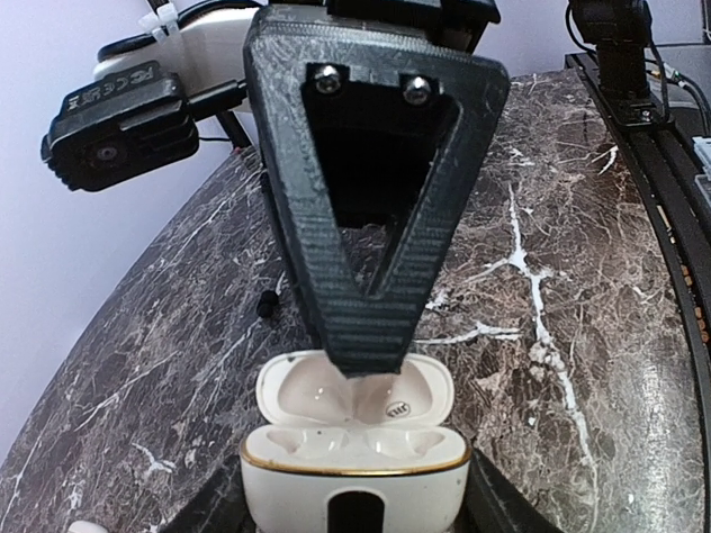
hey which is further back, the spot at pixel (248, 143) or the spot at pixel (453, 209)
The spot at pixel (248, 143).
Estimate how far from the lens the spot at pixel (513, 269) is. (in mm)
Approximately 267 mm.
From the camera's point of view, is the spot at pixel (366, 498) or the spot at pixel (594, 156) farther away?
The spot at pixel (594, 156).
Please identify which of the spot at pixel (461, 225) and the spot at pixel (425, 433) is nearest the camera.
The spot at pixel (425, 433).
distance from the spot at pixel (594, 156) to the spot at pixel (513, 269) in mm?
Approximately 168 mm.
